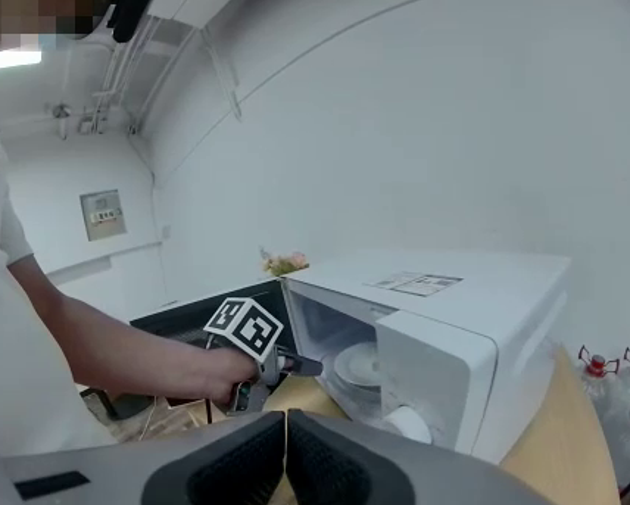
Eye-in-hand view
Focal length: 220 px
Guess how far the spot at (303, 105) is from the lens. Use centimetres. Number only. 115.1
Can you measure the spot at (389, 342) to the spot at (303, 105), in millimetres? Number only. 1328
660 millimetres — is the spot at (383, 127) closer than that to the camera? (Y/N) N
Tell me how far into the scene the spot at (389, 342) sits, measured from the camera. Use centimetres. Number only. 15.2
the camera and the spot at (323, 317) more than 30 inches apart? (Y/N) N
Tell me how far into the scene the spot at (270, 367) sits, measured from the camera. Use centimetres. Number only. 26.6
